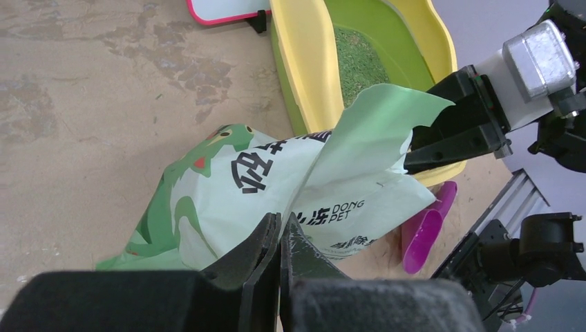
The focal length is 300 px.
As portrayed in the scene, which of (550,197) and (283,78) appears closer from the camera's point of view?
(283,78)

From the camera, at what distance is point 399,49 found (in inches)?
22.08

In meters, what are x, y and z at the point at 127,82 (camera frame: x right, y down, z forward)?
(-0.214, -0.108, 0.371)

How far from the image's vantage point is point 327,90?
349 millimetres

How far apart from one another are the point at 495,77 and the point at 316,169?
0.546ft

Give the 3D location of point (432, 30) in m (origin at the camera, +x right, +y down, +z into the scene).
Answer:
(0.218, -0.223, 0.474)

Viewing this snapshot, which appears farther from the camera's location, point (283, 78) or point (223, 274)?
point (283, 78)

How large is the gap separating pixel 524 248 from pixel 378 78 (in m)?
0.365

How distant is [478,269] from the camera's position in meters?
0.486

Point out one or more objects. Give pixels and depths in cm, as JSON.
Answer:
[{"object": "bag", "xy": [276, 180], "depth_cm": 20.1}]

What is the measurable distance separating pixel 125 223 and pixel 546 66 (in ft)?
1.238

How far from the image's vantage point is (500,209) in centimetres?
59.2

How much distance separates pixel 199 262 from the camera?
0.200 m

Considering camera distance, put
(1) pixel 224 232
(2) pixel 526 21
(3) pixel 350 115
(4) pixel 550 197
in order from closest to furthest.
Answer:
(3) pixel 350 115 → (1) pixel 224 232 → (2) pixel 526 21 → (4) pixel 550 197

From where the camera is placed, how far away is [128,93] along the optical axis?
36.5 centimetres

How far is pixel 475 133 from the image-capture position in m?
0.226

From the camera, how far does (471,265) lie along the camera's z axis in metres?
0.485

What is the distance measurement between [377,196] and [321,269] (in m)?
0.120
